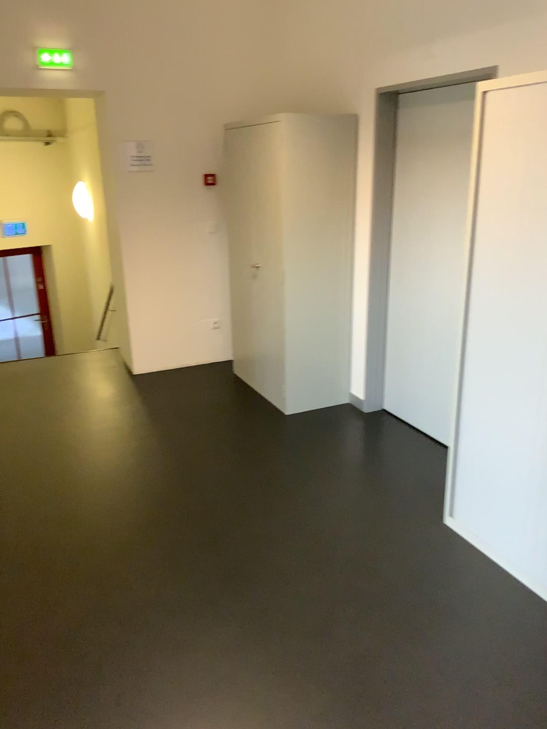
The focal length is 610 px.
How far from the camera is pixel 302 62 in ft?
14.1

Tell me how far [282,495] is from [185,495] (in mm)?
495

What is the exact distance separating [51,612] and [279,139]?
275 centimetres

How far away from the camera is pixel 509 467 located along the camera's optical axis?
238 centimetres

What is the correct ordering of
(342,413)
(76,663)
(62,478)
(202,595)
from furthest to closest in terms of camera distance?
1. (342,413)
2. (62,478)
3. (202,595)
4. (76,663)

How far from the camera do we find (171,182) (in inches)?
185

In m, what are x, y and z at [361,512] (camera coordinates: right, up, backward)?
(0.43, -0.75, -2.92)

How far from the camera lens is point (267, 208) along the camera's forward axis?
12.6ft

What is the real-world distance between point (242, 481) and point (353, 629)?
1.19 metres

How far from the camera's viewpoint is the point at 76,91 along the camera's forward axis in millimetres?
4176

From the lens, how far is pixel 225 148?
464cm

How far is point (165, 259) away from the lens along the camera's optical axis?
4.83m

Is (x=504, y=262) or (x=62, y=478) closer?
(x=504, y=262)

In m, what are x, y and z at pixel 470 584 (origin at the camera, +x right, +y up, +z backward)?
(0.79, -0.91, -2.42)

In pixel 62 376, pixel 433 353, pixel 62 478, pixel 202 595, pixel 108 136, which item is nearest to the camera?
pixel 202 595

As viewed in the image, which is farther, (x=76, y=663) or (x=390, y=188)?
(x=390, y=188)

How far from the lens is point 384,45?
3.40 m

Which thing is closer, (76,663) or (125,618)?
(76,663)

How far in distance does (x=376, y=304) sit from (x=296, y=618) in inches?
87.0

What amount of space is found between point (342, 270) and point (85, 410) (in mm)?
1997

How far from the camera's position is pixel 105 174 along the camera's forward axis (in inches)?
179

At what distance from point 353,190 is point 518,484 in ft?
7.19

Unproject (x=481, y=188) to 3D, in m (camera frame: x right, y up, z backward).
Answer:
(0.80, 0.64, -2.32)
